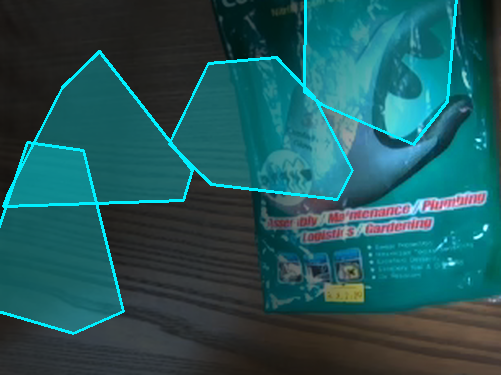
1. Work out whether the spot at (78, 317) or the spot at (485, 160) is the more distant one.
the spot at (78, 317)
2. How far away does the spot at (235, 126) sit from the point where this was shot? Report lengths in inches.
12.8 inches
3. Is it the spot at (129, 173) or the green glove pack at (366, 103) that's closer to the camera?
the green glove pack at (366, 103)
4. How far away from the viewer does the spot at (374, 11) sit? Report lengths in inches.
11.0 inches
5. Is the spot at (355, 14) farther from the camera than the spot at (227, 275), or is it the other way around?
the spot at (227, 275)
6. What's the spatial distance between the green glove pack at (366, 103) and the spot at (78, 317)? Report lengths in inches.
9.8 inches
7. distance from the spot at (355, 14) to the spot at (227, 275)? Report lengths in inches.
6.8 inches
